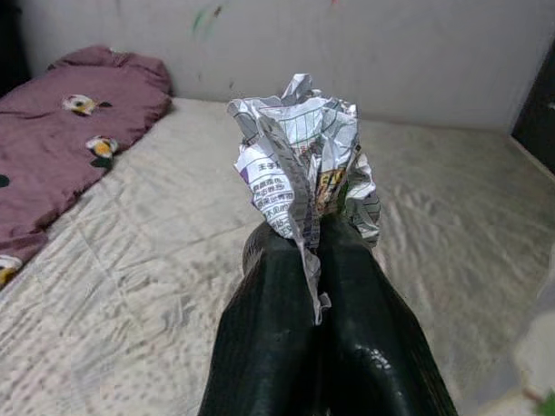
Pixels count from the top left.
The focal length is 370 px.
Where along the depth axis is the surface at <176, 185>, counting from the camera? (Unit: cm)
89.5 centimeters
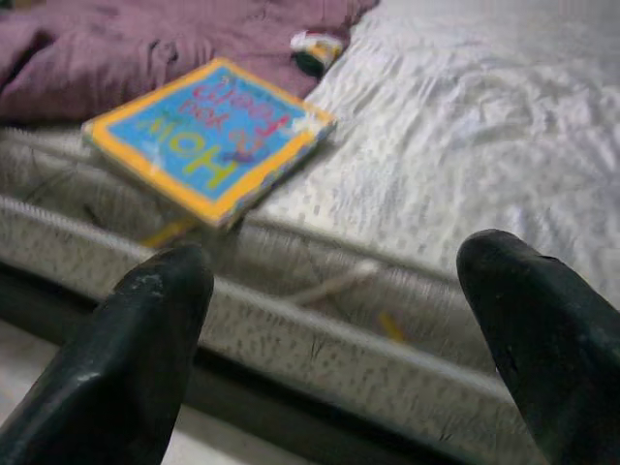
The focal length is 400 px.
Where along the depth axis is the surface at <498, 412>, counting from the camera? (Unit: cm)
32.6 centimeters
